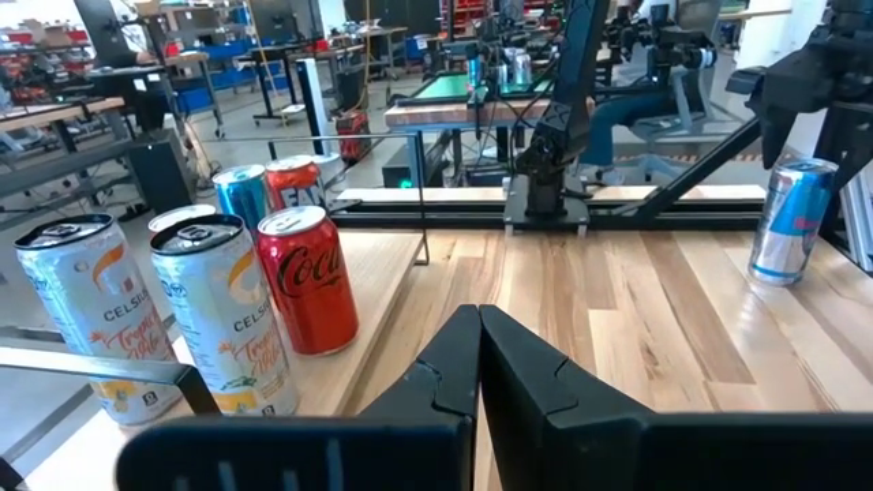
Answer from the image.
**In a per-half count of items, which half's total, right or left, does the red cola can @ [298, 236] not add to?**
right

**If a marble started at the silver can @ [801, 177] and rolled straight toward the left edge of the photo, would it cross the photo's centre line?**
yes

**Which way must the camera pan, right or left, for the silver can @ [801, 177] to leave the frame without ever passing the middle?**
left

